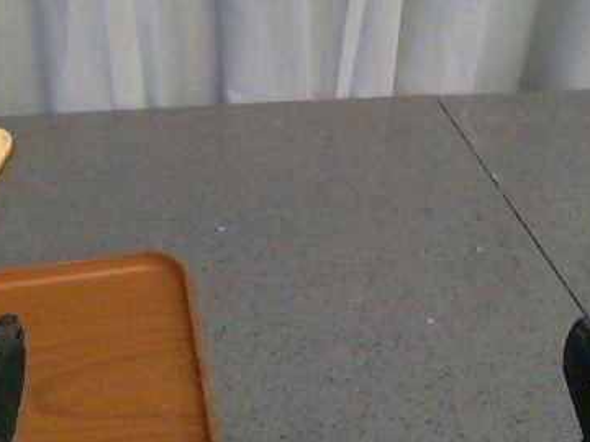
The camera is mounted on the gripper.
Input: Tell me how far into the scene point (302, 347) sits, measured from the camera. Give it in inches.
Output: 16.5 inches
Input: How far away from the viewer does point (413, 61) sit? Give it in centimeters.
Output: 68.9 centimeters
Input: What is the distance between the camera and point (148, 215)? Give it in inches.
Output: 20.8 inches
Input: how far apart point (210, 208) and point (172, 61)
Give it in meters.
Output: 0.213 meters
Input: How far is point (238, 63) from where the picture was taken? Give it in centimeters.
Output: 66.5 centimeters
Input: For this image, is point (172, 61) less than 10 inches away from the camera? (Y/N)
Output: N
